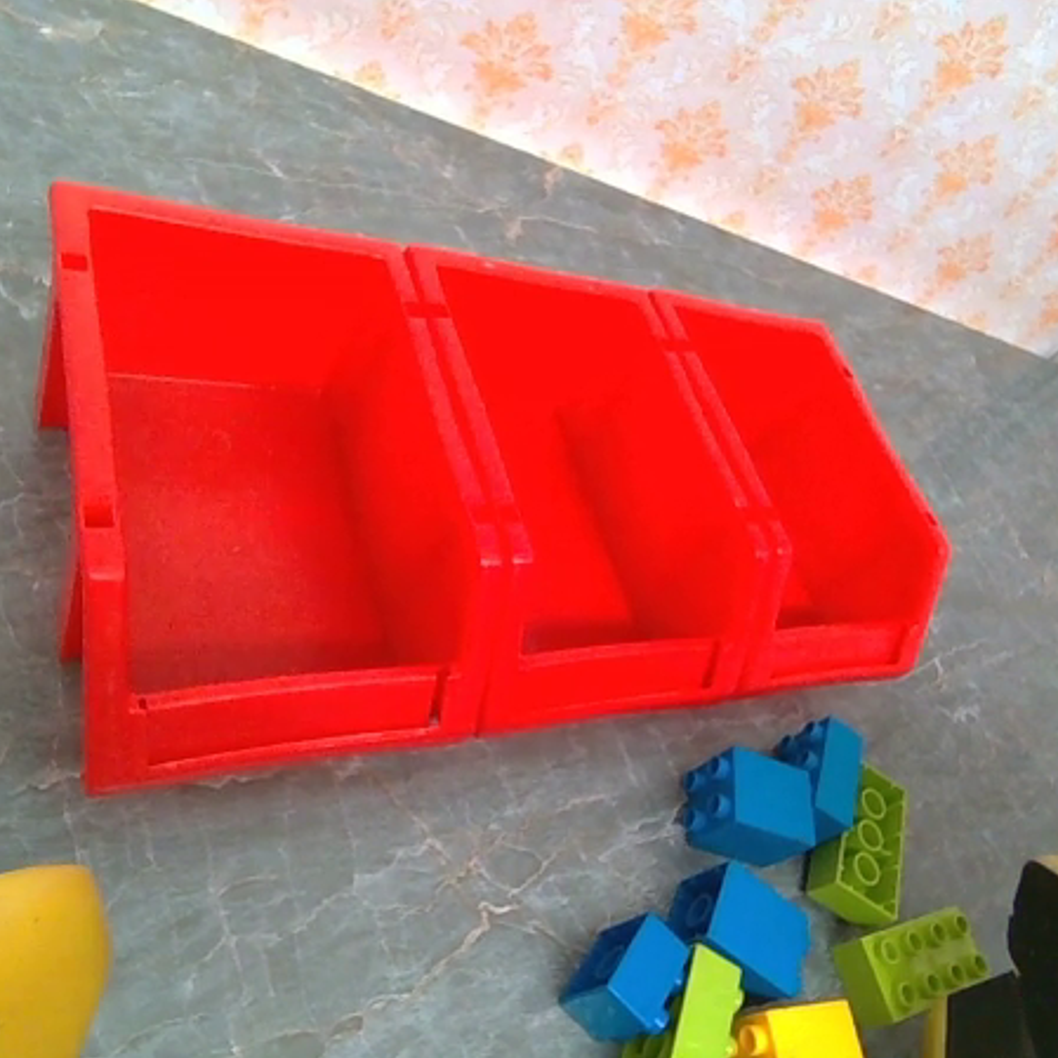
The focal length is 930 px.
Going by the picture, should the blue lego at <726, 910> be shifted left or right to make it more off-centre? Right
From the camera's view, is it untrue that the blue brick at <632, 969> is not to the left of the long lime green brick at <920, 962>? Yes
